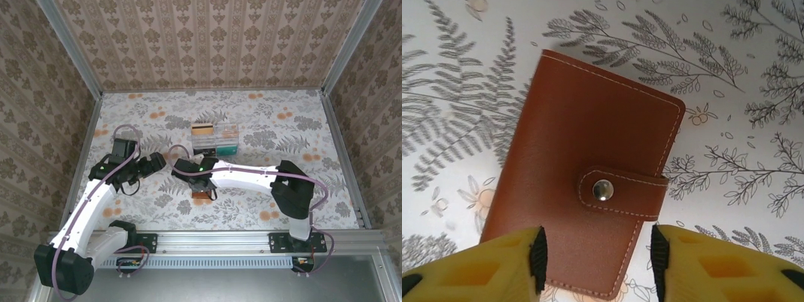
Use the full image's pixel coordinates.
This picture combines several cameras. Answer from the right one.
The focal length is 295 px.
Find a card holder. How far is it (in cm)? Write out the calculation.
Pixel: (580, 165)
Endpoints: (550, 283), (619, 76)
Apparent span = √((619 - 550)² + (283 - 76)²) = 218 px
Real span ≈ 10.6 cm
Depth = focal length · real span / apparent span = 295 · 10.6 / 218 = 14.3 cm
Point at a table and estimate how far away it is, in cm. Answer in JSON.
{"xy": [421, 173], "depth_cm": 15.1}
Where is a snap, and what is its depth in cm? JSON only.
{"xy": [601, 189], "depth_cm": 13.4}
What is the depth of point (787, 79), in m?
0.162
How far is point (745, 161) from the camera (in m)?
0.163
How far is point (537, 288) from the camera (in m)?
0.082
